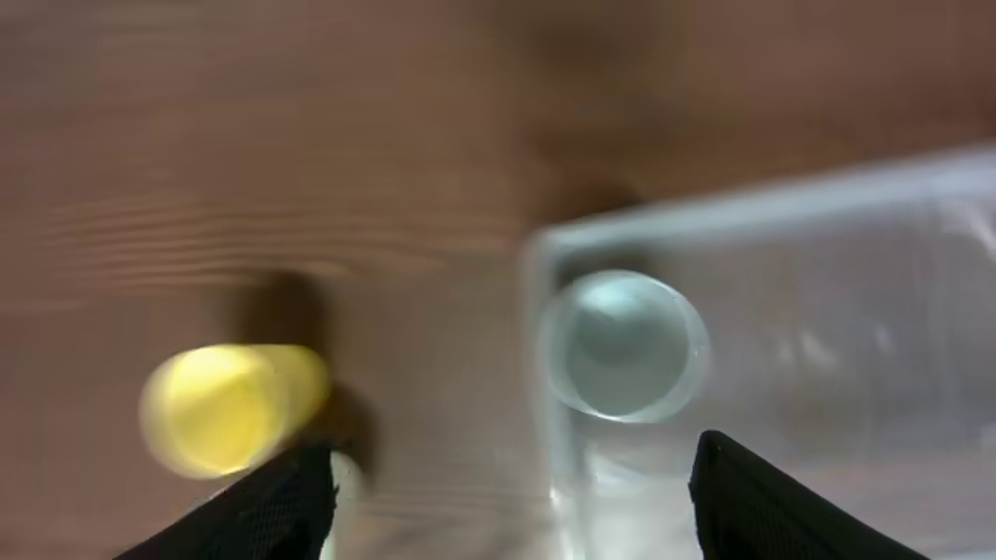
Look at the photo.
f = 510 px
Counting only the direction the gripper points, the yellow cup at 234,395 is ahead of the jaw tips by 17.8 centimetres.
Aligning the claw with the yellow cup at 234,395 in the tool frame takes 16.7 centimetres to the left and 13.0 centimetres down.
